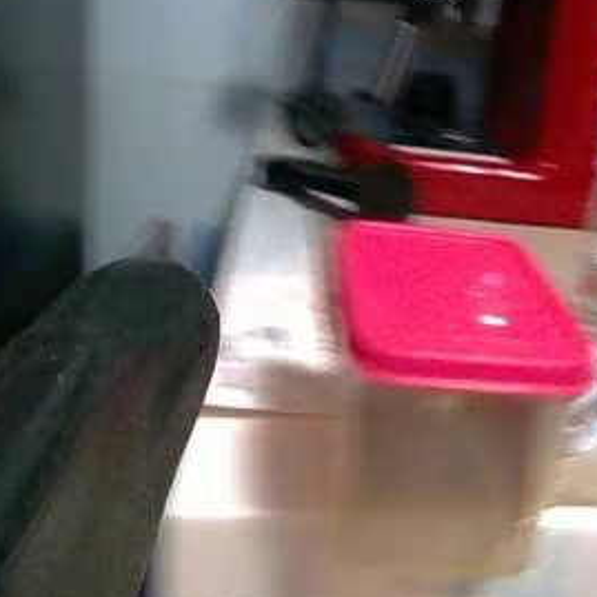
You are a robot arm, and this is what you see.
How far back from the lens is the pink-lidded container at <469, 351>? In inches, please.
The pink-lidded container at <469, 351> sits about 8.2 inches away.
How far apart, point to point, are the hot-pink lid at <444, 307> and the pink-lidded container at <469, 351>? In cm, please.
Around 2.3 centimeters.
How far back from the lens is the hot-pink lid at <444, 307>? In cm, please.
Looks like 22.9 centimeters.
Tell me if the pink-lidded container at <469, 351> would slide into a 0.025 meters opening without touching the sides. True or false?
False.
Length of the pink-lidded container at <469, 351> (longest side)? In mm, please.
Somewhere around 98 millimeters.
